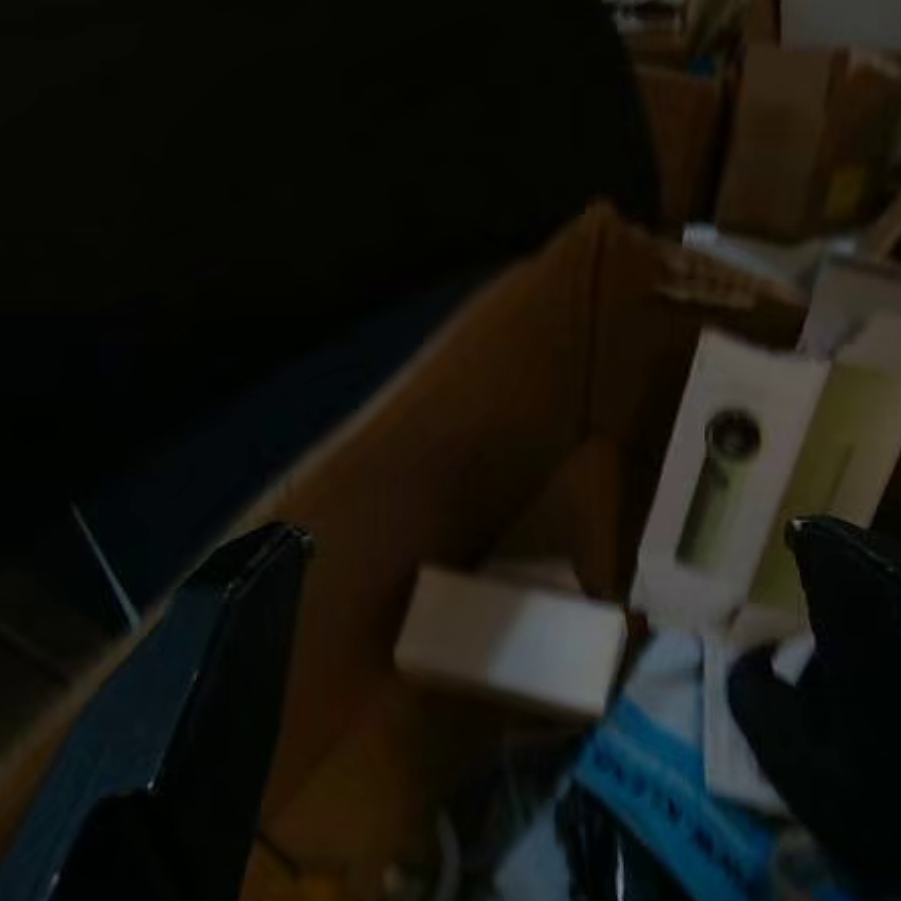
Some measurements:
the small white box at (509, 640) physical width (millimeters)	47
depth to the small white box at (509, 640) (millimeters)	357
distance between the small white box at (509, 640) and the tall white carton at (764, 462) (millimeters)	133
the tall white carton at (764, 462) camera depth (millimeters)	346
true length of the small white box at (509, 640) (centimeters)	9
